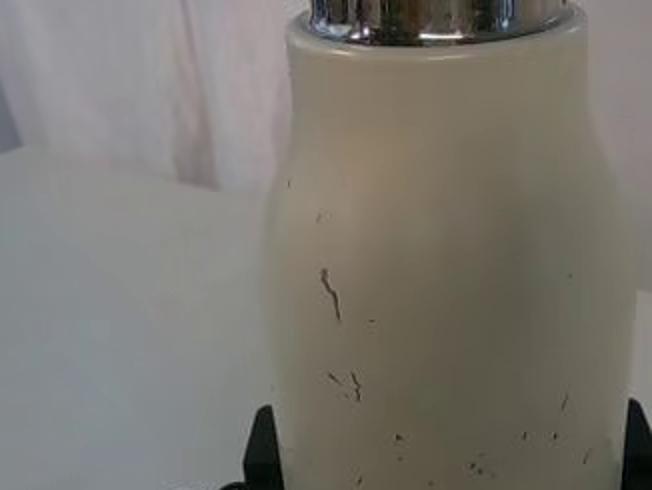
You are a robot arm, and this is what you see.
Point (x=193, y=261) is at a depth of 54.4 centimeters.
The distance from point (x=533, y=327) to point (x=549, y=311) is 0.4 centimeters.
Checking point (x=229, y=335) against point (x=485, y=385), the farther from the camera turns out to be point (x=229, y=335).
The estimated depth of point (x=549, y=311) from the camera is 12.1 centimeters.
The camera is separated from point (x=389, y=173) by 11.5 centimeters.
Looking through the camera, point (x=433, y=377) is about 12.4 centimeters away.
